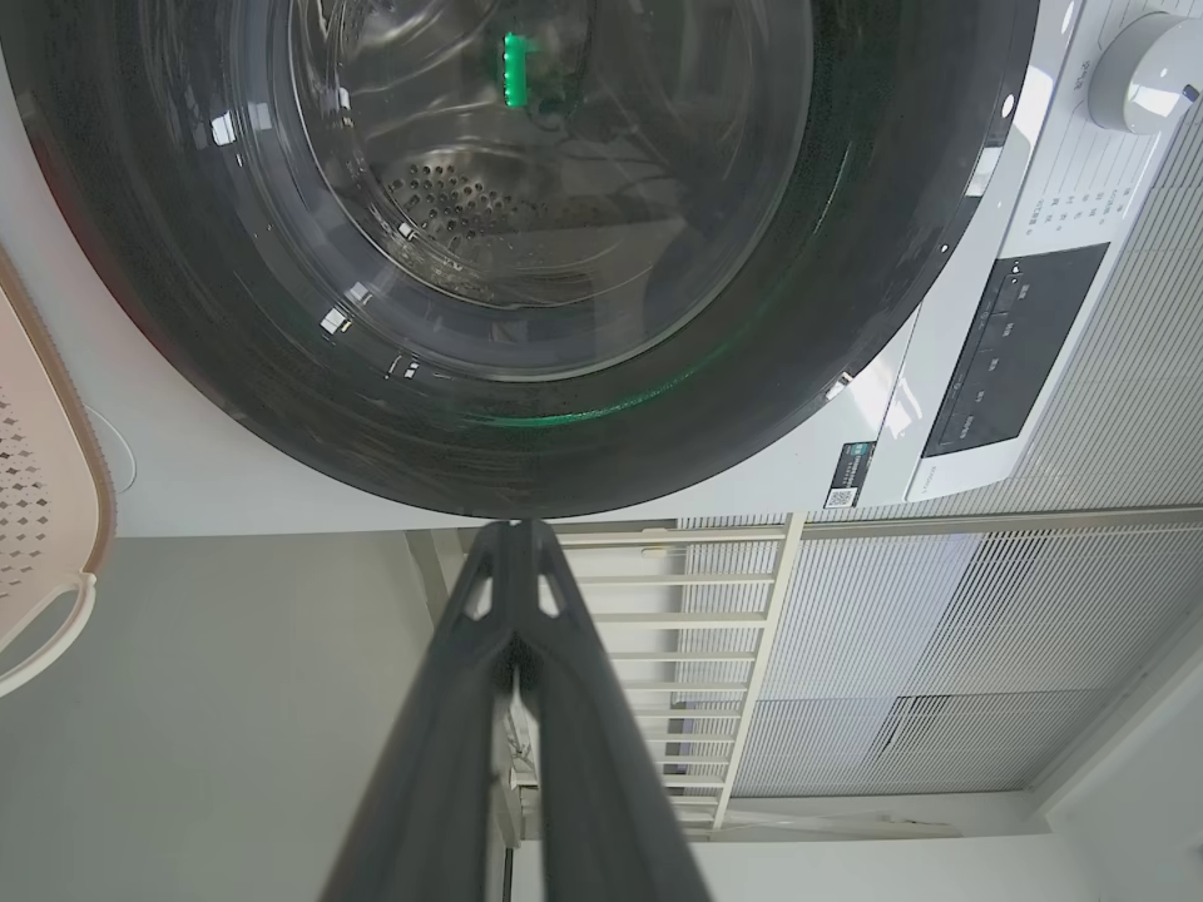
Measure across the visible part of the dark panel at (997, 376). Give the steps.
Actual span ≈ 15.2 cm
Edge pixels: (965, 450), (1052, 253)
Span in the image = √((1052 − 965)² + (450 − 253)²) = 215 px
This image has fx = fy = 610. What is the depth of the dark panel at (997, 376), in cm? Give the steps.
Distance = focal length × actual span ÷ span in the image = 610 × 15.2 ÷ 215 = 43.1 cm
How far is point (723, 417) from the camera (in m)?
0.386
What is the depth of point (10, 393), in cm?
39.5
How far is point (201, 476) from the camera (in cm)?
48.3
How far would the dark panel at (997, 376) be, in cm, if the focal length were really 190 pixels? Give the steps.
Distance = focal length × actual span ÷ span in the image = 190 × 15.2 ÷ 215 = 13.4 cm
